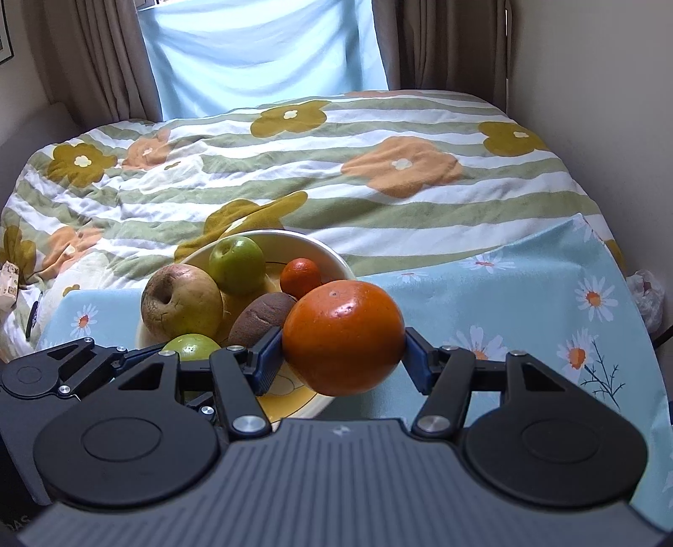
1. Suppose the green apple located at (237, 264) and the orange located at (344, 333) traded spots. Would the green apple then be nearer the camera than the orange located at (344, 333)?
Yes
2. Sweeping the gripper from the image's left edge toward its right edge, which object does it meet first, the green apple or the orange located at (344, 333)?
The green apple
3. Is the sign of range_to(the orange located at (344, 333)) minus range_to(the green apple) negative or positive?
Negative
